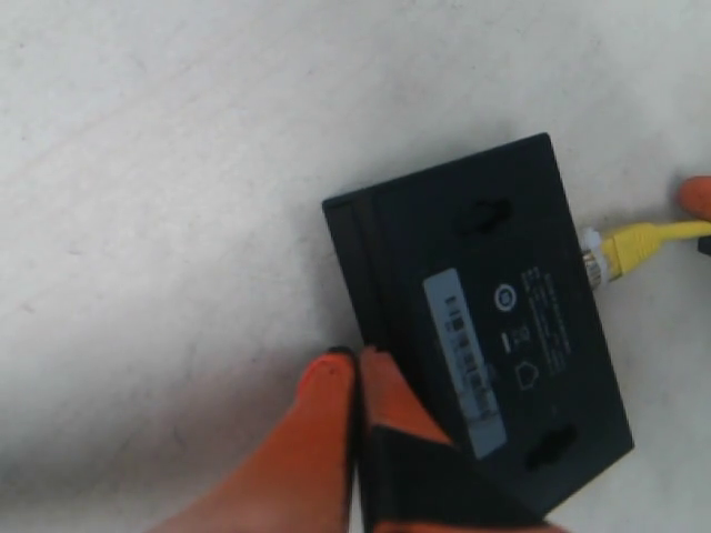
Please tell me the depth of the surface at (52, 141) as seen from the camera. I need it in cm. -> 10.3 centimetres
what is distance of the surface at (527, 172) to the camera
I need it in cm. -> 12.6 centimetres
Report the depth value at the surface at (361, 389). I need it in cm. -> 10.2 centimetres
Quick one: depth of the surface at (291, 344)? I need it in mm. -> 123 millimetres
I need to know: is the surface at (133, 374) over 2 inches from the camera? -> yes
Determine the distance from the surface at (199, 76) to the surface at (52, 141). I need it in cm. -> 3.2 centimetres
